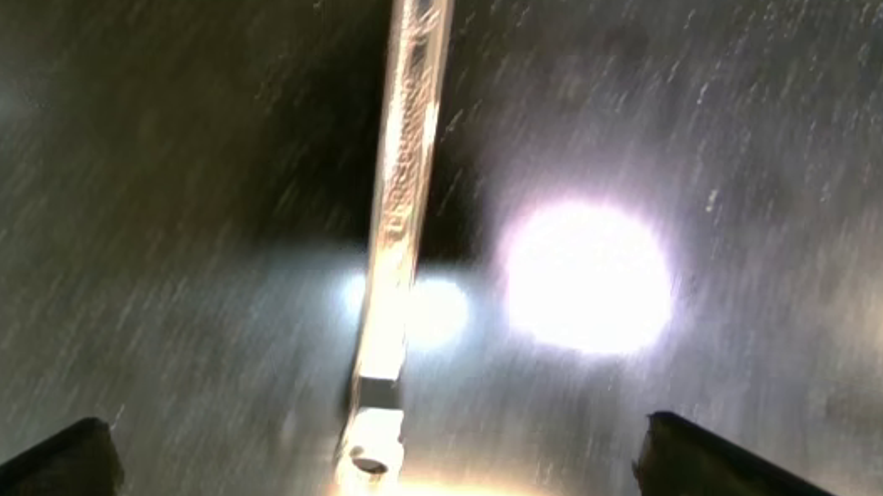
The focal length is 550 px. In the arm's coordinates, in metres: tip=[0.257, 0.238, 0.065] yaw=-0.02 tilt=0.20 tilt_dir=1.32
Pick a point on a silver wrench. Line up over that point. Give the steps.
Silver wrench: pixel (372, 451)
Where the gripper would land: (369, 326)
Error right in the image ≈ 0.002 m
Error up in the image ≈ -0.035 m
Image right, in the arm's axes = (cos(yaw), sin(yaw)) = (cos(-0.02), sin(-0.02)) = (1.000, -0.020)
Image up, in the arm's axes = (-sin(yaw), cos(yaw)) = (0.020, 1.000)
Move = error right × image right + error up × image up = 0.002 × (1.000, -0.020) + (-0.035) × (0.020, 1.000) = (0.001, -0.035) m
Goal = tip + move = (0.257, 0.238) + (0.001, -0.035) = (0.258, 0.203) m
Length of the move = √(0.001² + (-0.035)²) = 0.035 m
Lined up before moving (within 0.02 m)? 0.035 ≥ 0.02, so no
